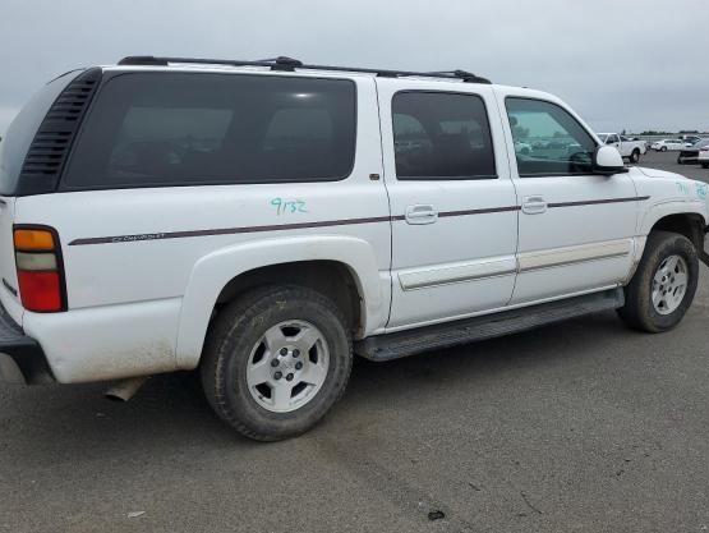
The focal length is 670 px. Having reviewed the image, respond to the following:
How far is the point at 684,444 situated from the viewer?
11.7ft

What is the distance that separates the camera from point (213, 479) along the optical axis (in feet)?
10.4

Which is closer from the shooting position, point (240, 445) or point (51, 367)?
point (51, 367)

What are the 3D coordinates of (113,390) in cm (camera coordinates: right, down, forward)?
(-117, 60, 322)

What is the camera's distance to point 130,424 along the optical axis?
12.3 feet

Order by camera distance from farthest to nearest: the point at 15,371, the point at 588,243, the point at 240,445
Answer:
1. the point at 588,243
2. the point at 240,445
3. the point at 15,371

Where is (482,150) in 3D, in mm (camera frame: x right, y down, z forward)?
(795, -724, 4224)

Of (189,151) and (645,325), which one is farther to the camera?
(645,325)

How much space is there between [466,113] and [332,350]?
1.74 meters

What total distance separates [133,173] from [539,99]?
2895 millimetres

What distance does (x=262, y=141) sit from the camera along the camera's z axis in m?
3.42

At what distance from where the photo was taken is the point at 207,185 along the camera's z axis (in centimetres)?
320

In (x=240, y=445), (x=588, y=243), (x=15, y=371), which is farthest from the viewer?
(x=588, y=243)

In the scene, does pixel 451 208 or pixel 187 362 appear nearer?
pixel 187 362

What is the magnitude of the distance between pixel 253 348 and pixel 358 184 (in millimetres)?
1038

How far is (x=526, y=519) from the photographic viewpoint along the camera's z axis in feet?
9.35

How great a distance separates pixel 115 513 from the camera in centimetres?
287

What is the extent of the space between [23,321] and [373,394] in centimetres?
212

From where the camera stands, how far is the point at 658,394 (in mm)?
4231

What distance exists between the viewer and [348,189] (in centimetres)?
359

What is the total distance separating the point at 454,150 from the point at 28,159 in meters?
2.36

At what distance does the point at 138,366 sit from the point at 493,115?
2648mm

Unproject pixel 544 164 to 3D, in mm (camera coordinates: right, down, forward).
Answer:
(1271, -683, 4544)
